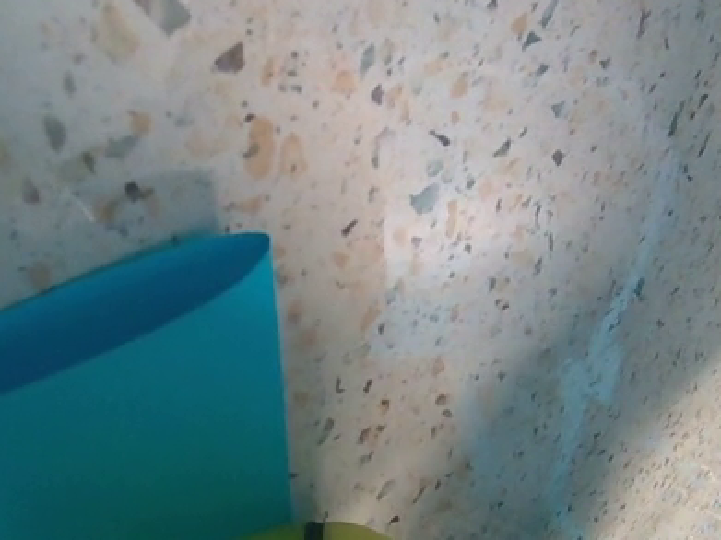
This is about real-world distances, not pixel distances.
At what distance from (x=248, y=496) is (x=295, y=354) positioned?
0.017 meters

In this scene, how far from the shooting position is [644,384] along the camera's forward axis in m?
0.164

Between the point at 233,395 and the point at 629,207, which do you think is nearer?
the point at 233,395

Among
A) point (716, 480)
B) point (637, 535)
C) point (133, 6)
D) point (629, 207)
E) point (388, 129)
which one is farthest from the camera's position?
point (716, 480)

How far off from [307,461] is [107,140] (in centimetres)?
4.9

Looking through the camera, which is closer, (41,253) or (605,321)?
(41,253)

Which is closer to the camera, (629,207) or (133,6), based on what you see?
(133,6)

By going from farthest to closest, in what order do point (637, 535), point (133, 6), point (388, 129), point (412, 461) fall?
1. point (637, 535)
2. point (412, 461)
3. point (388, 129)
4. point (133, 6)

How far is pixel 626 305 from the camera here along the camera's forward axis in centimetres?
14.0

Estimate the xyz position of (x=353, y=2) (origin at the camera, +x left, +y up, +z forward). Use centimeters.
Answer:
(0.1, 2.5, 6.8)

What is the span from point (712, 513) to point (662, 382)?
131 millimetres

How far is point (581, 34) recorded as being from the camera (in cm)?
9.6

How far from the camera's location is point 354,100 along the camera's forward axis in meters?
0.072

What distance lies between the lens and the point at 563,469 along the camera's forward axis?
0.489 ft

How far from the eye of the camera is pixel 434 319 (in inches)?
3.77

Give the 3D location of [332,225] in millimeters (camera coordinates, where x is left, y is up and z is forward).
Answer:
(3, 5, 76)

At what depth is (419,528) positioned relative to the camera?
11.5 centimetres

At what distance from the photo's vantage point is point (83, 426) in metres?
0.060

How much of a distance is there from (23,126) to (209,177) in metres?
0.017

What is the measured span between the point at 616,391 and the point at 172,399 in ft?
0.373

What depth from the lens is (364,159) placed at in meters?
0.076

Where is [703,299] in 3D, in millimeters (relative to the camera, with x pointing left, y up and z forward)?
(-78, -7, 170)

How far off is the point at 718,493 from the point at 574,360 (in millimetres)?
172
